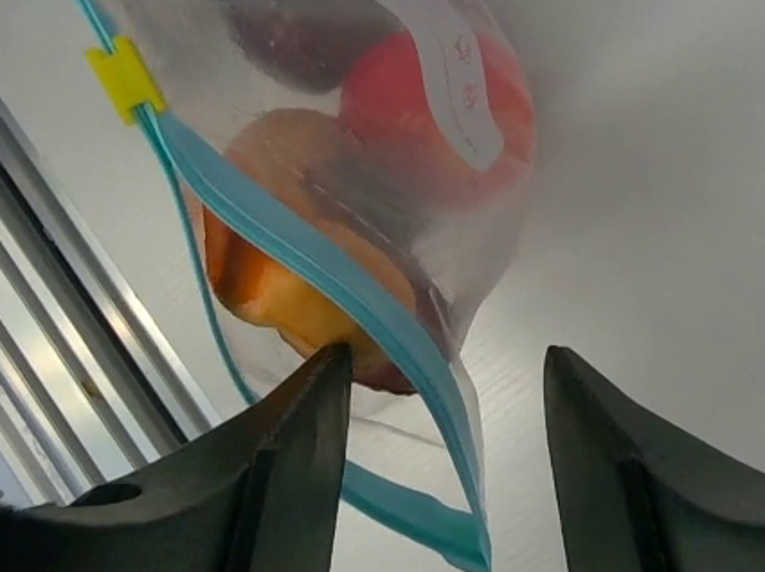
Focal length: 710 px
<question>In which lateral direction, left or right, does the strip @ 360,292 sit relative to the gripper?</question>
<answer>left</answer>
